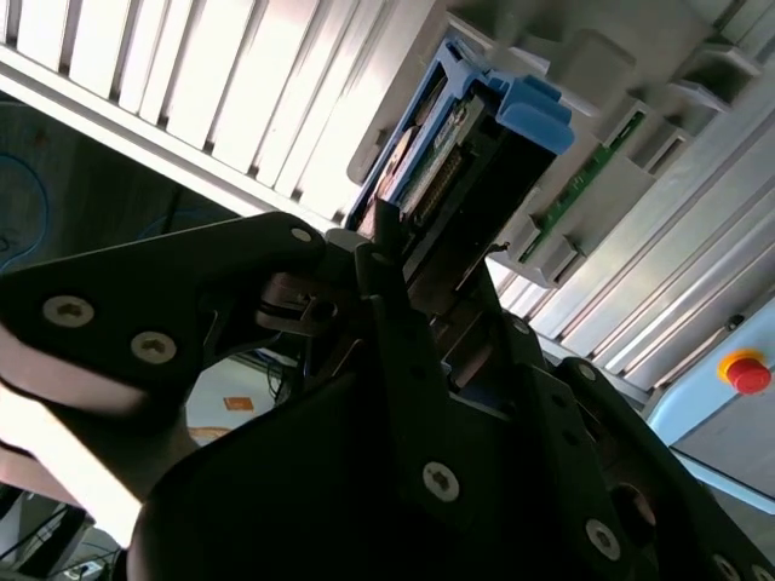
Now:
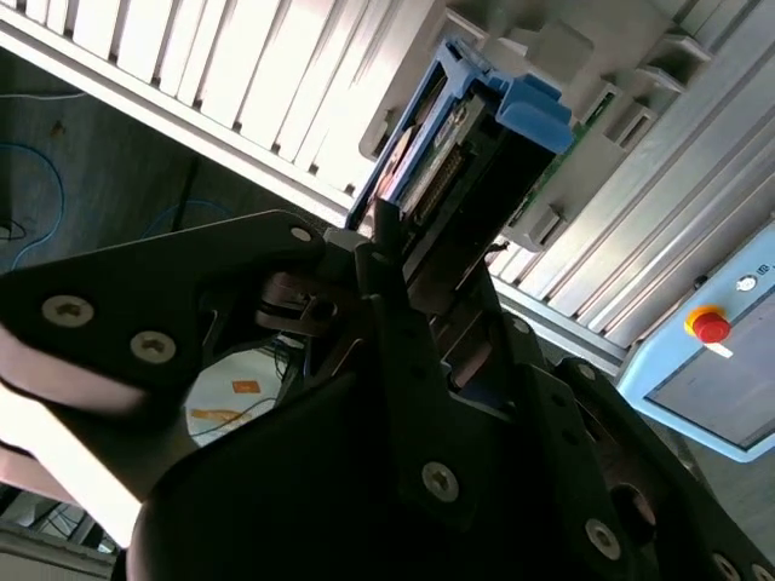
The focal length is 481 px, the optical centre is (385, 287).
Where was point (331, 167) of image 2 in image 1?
[316, 193]
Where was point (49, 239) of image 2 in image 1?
[33, 250]
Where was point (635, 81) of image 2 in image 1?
[667, 98]
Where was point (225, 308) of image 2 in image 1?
on the gripper
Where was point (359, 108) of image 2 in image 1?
[347, 127]
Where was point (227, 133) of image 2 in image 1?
[196, 155]
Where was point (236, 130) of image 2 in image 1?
[207, 151]
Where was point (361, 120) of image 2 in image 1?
[349, 141]
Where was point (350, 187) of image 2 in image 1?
[338, 214]
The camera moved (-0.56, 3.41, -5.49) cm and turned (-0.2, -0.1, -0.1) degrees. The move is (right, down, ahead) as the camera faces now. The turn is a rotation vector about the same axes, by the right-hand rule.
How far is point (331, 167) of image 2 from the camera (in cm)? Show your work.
Same point in image 1: (316, 193)
Lens distortion: small
Corrected for the turn = (316, 193) rotated by (0.2, 0.1, 0.1) degrees = (317, 191)
Parallax in y = 191 − 167 = 24 px
Pixels from centre = 191 − 287 = -96 px
Depth = (focal length × move down − pixels from centre × move ahead) / parallax = (481 × 3.41 − (-96) × (-5.49)) / 24 = (1640.21 − 527.04) / 24 = 1113.17 / 24 = 46.4 cm
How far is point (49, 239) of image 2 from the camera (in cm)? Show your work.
Same point in image 1: (33, 250)
Lens distortion: small
Corrected for the turn = (33, 250) rotated by (0.2, 0.1, 0.1) degrees = (34, 248)
Parallax in x = 34 − 49 = -15 px
Pixels from centre = 34 − 385 = -351 px
Depth = (focal length × move right − pixels from centre × move ahead) / parallax = (481 × (-0.56) − (-351) × (-5.49)) / (-15) = (-269.36 − 1926.99) / (-15) = -2196.35 / (-15) = 146.4 cm
